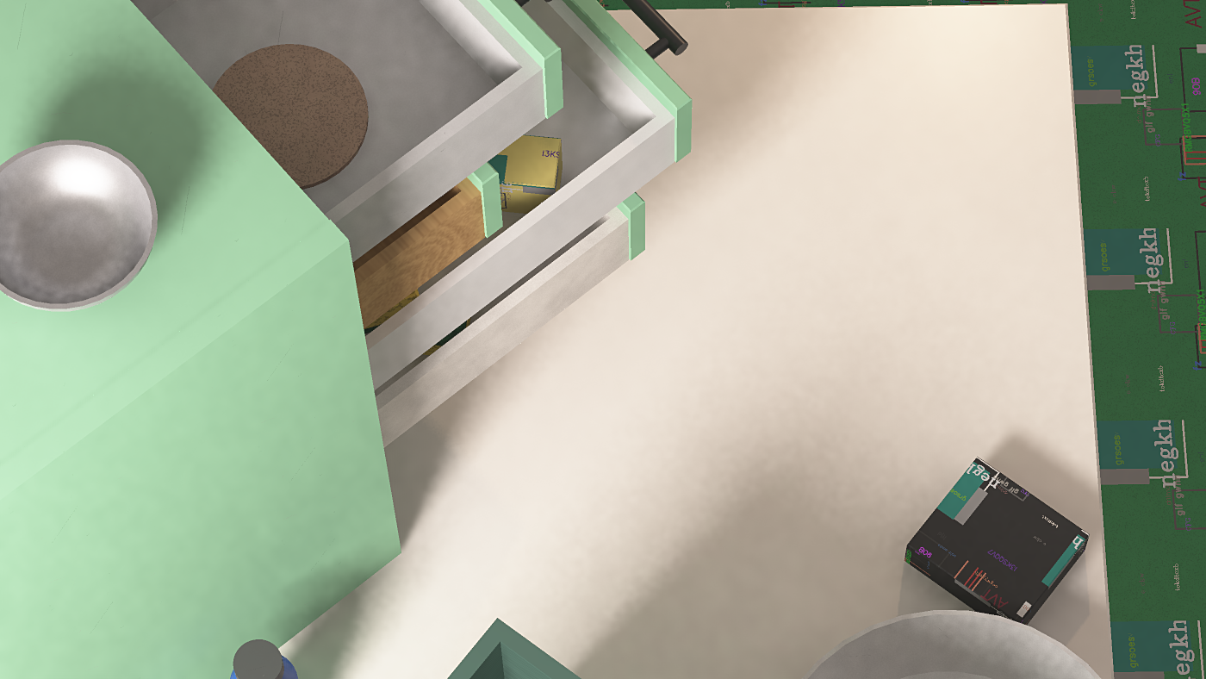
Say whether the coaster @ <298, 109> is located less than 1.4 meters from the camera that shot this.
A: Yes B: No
B
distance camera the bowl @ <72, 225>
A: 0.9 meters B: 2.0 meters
B
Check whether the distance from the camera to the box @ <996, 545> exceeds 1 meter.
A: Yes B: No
A
